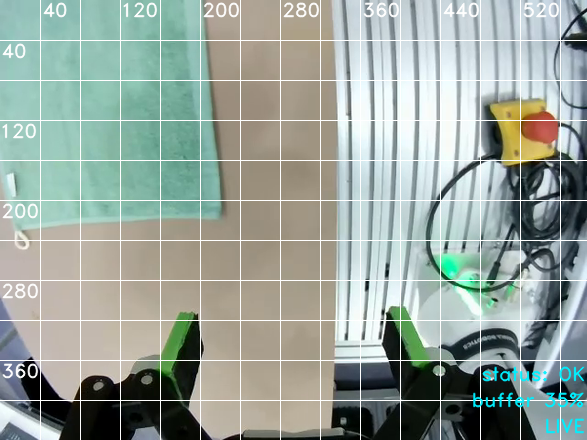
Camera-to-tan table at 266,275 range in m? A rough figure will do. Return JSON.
{"value_m": 0.35}
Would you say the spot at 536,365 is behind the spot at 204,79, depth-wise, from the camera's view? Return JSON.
{"value": true}
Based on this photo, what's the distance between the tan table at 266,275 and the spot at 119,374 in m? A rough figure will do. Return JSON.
{"value_m": 0.34}
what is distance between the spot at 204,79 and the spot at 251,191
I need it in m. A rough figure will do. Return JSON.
{"value_m": 0.12}
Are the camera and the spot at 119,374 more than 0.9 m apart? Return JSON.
{"value": false}
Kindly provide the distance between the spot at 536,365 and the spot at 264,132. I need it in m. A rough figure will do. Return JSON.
{"value_m": 0.69}
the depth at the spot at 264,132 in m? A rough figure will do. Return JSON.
{"value_m": 0.29}
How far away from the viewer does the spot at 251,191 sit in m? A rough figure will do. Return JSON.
{"value_m": 0.31}
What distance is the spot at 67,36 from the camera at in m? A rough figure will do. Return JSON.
{"value_m": 0.26}
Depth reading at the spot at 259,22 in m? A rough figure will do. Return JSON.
{"value_m": 0.25}
